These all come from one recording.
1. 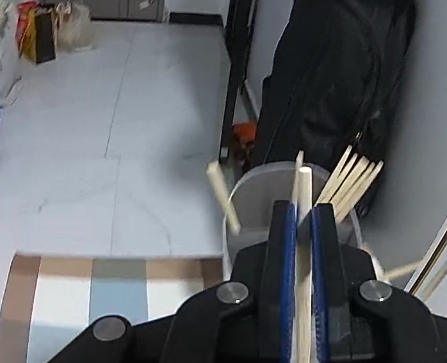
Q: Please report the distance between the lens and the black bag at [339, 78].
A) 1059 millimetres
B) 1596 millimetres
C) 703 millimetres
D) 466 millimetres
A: D) 466 millimetres
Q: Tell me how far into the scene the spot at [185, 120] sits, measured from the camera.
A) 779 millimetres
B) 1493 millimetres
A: B) 1493 millimetres
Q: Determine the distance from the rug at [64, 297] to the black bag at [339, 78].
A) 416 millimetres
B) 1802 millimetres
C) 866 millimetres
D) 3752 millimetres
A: A) 416 millimetres
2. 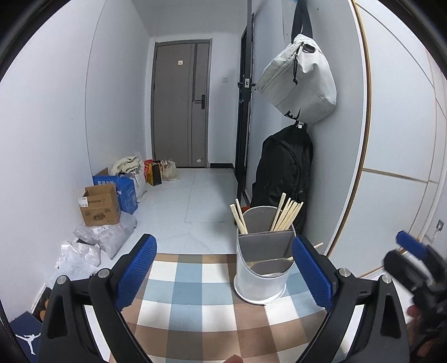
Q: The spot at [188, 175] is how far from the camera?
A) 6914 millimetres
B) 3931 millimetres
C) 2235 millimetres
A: C) 2235 millimetres
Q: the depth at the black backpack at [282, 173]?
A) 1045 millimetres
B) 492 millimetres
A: B) 492 millimetres
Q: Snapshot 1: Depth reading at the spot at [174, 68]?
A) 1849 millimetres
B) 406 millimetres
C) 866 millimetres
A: A) 1849 millimetres
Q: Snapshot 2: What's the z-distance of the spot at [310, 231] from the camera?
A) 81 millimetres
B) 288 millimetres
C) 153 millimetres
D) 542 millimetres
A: D) 542 millimetres
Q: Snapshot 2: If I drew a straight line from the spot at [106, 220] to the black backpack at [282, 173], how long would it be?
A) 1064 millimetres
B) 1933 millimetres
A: A) 1064 millimetres
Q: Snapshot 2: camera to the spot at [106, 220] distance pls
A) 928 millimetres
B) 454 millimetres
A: A) 928 millimetres
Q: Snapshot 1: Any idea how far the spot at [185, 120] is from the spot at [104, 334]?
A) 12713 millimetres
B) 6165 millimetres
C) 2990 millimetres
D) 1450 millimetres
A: D) 1450 millimetres
